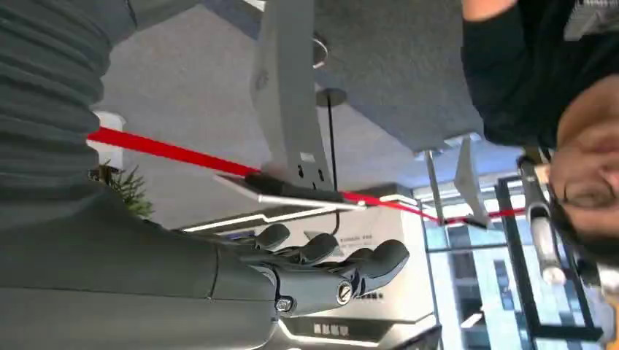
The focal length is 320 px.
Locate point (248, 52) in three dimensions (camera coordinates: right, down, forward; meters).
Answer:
(-0.381, -0.774, 1.958)

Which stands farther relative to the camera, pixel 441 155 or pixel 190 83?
pixel 441 155

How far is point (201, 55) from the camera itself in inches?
76.78

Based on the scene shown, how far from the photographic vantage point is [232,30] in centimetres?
175.5

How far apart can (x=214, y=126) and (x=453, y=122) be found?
2.384m

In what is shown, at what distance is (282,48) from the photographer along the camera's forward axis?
125.3 centimetres

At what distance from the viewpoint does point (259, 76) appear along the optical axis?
4.391 ft

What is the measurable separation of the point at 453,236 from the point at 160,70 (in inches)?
216.73

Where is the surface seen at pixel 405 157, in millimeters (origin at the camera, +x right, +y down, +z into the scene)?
(1285, -270, 4250)

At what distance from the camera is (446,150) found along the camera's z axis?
4091 millimetres

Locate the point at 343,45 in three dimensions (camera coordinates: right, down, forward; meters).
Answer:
(0.207, -0.816, 1.951)

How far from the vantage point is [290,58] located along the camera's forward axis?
127.5 cm

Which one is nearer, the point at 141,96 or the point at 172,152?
the point at 172,152

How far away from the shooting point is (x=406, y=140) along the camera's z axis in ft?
11.830

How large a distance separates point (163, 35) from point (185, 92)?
2.018 ft

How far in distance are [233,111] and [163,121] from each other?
635 millimetres

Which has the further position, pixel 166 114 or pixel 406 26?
pixel 166 114

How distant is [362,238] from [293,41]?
197.07 inches

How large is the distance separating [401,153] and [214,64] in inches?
107.27

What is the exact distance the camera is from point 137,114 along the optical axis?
2616mm

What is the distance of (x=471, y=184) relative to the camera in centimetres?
339.2

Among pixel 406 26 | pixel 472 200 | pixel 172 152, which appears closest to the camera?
pixel 172 152

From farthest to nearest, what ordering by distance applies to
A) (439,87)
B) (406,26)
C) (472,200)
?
1. (472,200)
2. (439,87)
3. (406,26)
